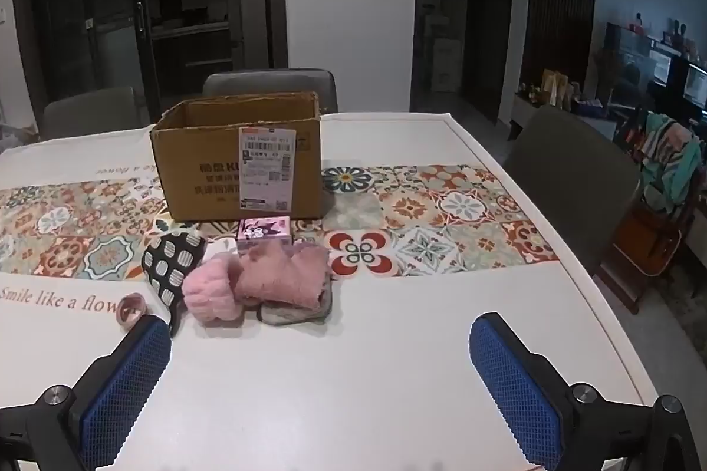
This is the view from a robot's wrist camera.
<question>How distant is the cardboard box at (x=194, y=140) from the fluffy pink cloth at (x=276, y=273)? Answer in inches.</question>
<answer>8.2in</answer>
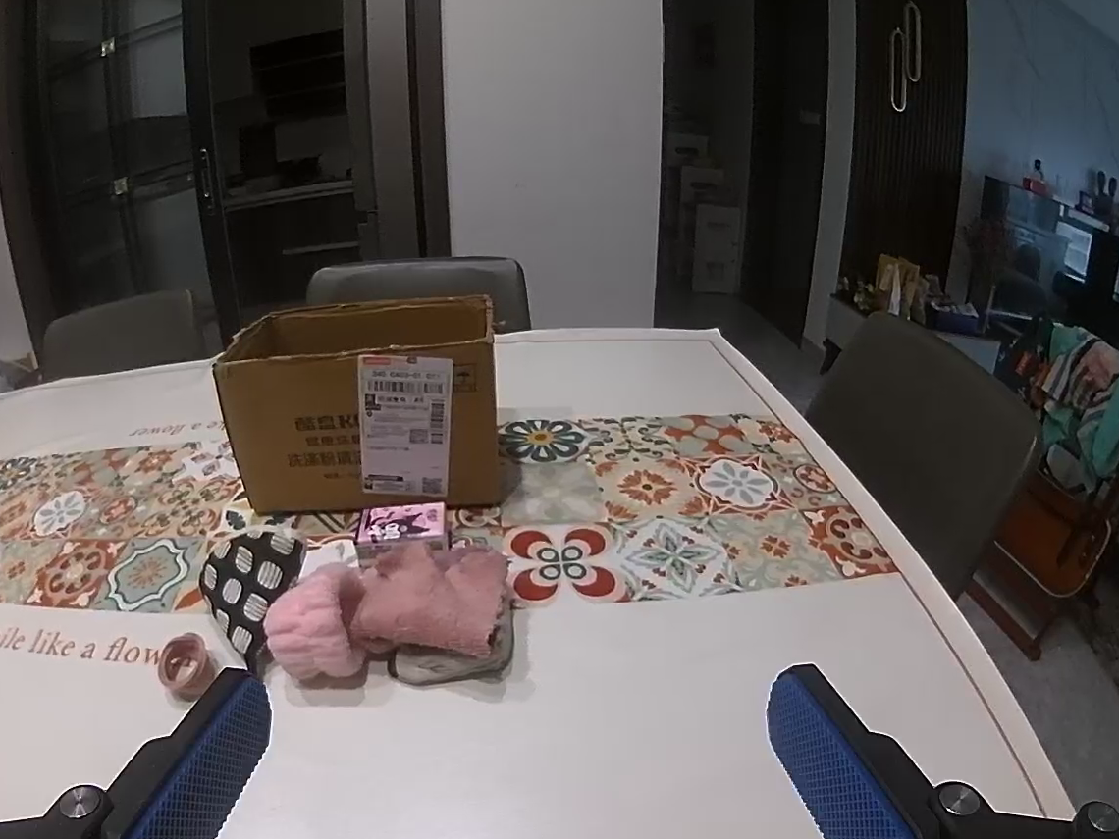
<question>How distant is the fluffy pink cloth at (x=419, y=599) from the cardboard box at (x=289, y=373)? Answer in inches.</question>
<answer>8.3in</answer>
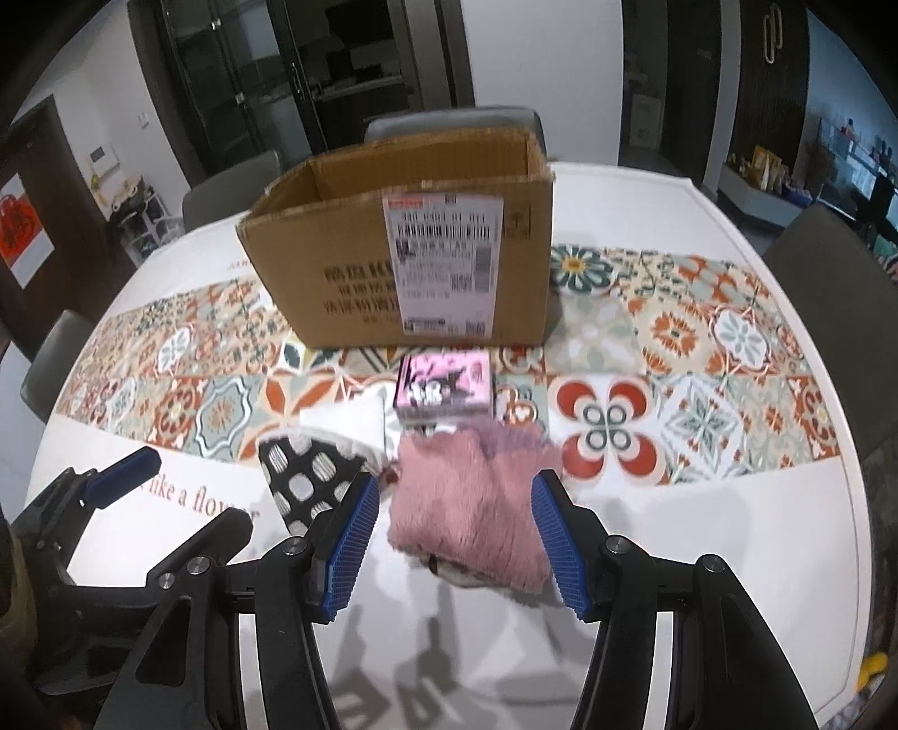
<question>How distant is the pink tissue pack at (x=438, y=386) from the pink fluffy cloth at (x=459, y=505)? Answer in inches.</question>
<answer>3.6in</answer>
